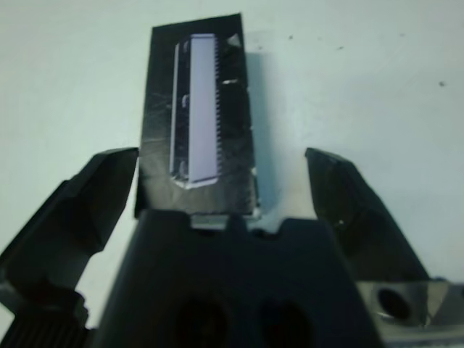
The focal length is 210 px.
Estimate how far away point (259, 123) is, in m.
0.13
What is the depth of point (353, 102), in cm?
12.4
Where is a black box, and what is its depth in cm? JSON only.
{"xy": [197, 170], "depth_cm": 10.3}
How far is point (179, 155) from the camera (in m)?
0.11
